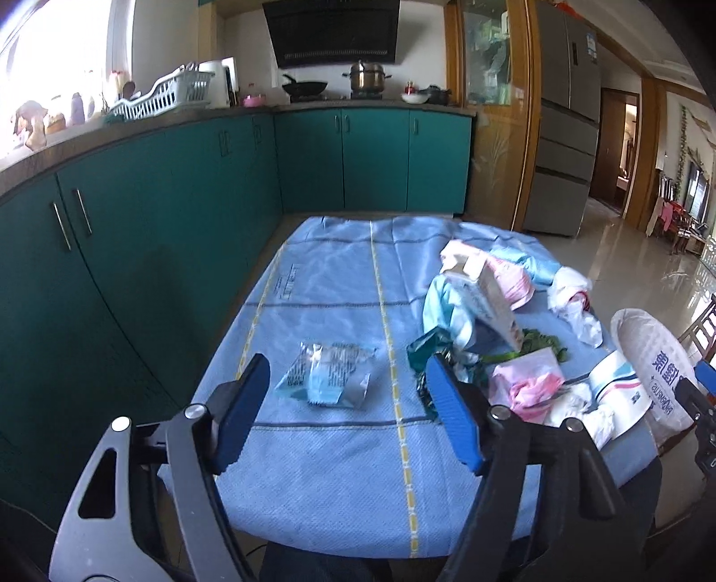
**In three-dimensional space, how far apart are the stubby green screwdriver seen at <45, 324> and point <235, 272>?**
not in frame

**Point to the long carton.**
<487, 300>

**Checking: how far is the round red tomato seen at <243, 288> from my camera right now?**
round red tomato not visible

**How distant is point <543, 214> from the blue cloth seen at <340, 287>?**
approximately 192.1 cm

**How far is the pink bag seen at <532, 381> located from point <384, 377>?**
approximately 13.7 cm

**How far do you reckon the grey fridge seen at <564, 157> is from point <198, 285>?**
approximately 222.1 cm

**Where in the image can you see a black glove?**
not in view

